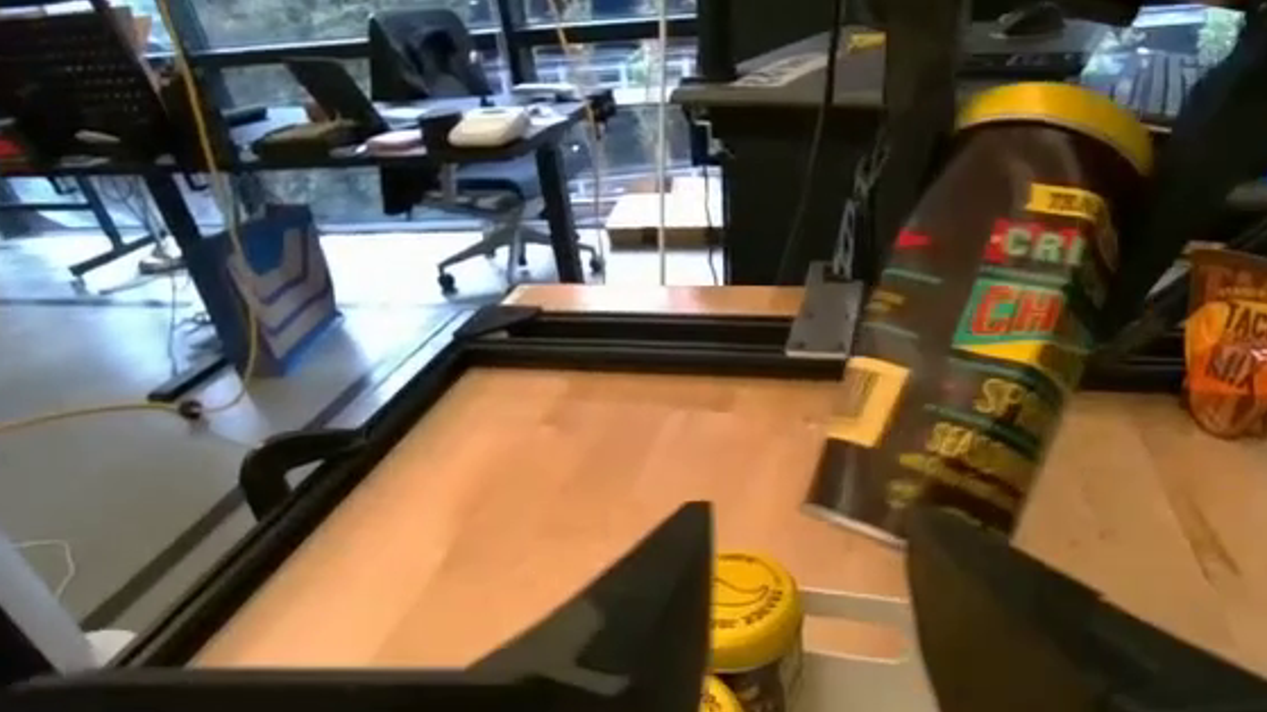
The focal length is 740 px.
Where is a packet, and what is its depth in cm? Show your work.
Pixel: (1259, 316)
Edges: (1252, 434), (1264, 259)
Size in pixels = √((1264 - 1252)² + (434 - 259)²) = 175 px
Actual size ≈ 11.1 cm
Depth = focal length × actual size / size in pixels = 740 × 11.1 / 175 = 46.9 cm
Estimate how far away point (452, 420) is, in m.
0.57
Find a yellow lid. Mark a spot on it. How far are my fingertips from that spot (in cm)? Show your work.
Where the fingertips would meet: at (793, 539), depth ≈ 11.0 cm
Yellow lid: at (755, 592), depth ≈ 24.7 cm
Forward = object depth - fingertip depth = 24.7 - 11.0 = 13.7 cm
Right of the fingertips ≈ 0.0 cm
Down from the fingertips ≈ 4.2 cm
Distance = √(forward² + right² + down²) = √(13.7² + 0.0² + 4.2²) = 14.3 cm
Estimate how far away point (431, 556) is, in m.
0.44
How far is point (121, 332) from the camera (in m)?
2.95
